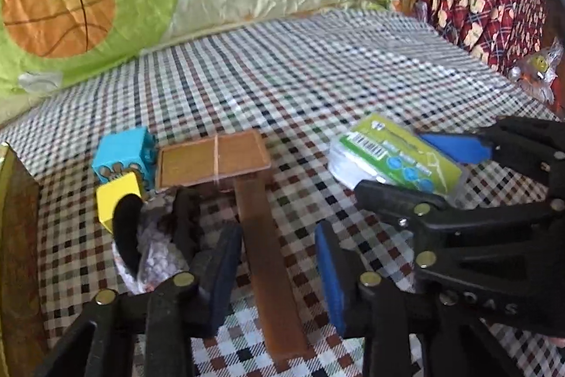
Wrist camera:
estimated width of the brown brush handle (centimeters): 1.5
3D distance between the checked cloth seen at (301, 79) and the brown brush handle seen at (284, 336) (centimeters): 23.2
